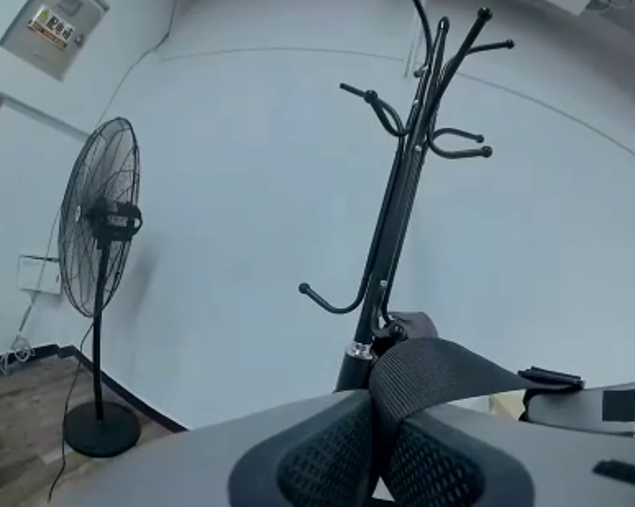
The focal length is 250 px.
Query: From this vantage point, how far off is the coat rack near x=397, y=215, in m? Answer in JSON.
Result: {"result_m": 0.421}
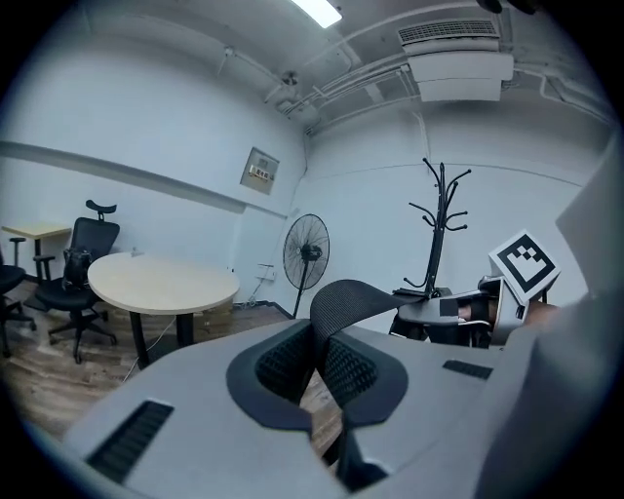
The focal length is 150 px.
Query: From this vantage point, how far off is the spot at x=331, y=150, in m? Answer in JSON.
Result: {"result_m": 2.099}
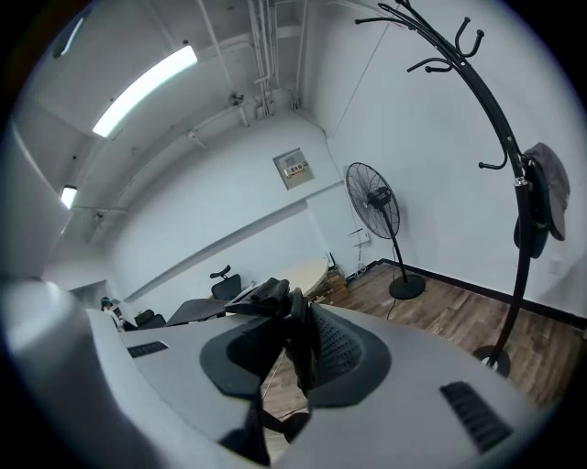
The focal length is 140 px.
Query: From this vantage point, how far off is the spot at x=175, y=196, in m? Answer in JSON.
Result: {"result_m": 1.970}
